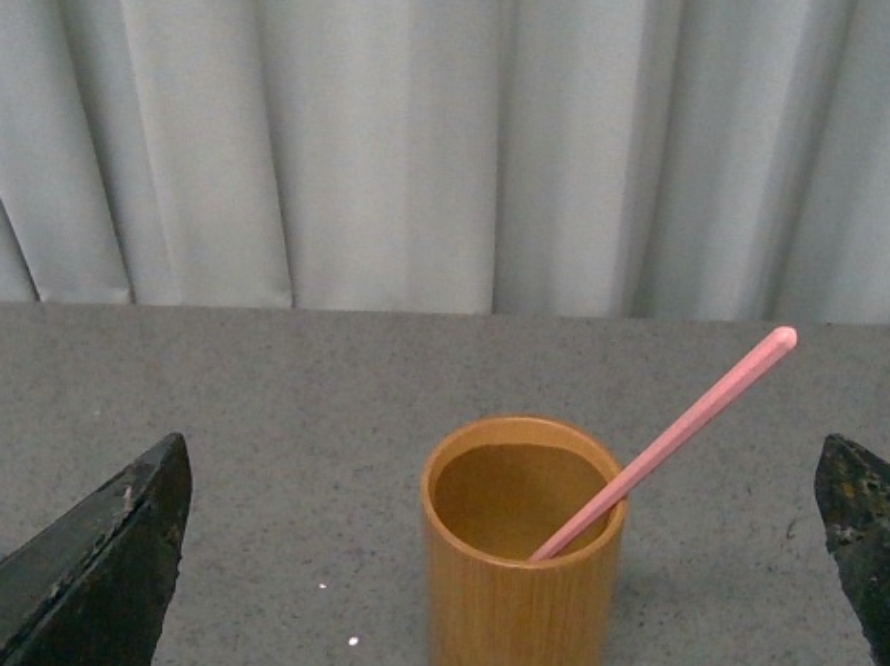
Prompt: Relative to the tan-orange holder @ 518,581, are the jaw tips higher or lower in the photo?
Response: The jaw tips are higher in the photo.

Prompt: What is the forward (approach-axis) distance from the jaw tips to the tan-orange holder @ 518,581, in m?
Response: It's 0.111m.

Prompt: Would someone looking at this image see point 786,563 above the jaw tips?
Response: No.

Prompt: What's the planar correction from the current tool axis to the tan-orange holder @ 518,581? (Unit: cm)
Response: It's 2.5cm to the right and 16.4cm down in the gripper's frame.

